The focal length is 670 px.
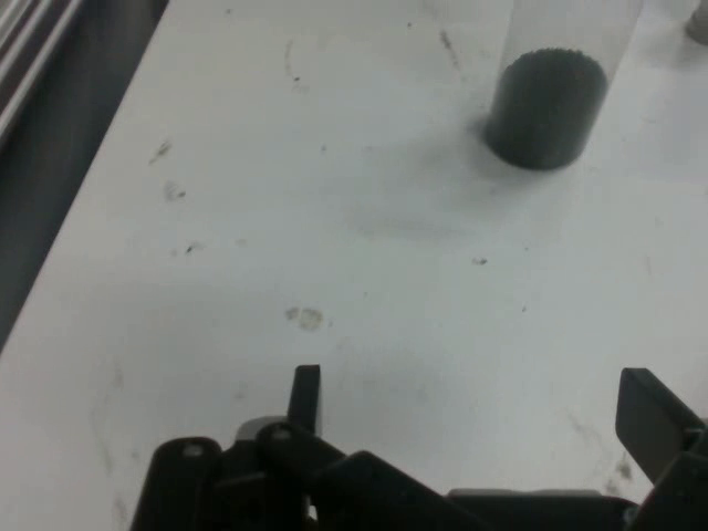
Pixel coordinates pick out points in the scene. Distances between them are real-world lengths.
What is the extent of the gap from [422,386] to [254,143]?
0.20 m

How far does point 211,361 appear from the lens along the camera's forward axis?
350 millimetres

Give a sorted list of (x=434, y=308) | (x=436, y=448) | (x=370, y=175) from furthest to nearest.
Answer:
1. (x=370, y=175)
2. (x=434, y=308)
3. (x=436, y=448)

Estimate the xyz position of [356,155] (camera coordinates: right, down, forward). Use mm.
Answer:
(2, -71, 433)

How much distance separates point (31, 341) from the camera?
0.36m

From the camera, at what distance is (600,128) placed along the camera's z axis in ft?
1.46

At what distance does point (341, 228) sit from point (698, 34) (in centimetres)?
31.1

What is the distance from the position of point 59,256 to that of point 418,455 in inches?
9.14

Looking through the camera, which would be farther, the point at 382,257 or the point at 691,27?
the point at 691,27

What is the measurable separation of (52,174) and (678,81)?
0.57 meters

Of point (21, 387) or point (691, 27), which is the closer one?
point (21, 387)

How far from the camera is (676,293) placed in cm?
37.2

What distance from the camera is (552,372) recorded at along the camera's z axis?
34.5 cm

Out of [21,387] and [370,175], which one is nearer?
[21,387]

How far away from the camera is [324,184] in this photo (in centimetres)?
41.9

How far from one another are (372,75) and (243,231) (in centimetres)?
16.0

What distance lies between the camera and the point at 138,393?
13.38 inches

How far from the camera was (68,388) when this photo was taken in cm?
34.1

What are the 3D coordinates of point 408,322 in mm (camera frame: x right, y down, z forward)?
(30, 31, 362)

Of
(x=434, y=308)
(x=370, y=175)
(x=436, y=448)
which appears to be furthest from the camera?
(x=370, y=175)

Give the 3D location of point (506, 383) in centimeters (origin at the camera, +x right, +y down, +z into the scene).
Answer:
(7.8, 6.0, 34.2)

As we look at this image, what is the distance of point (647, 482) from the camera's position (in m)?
0.31

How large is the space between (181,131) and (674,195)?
31.4cm
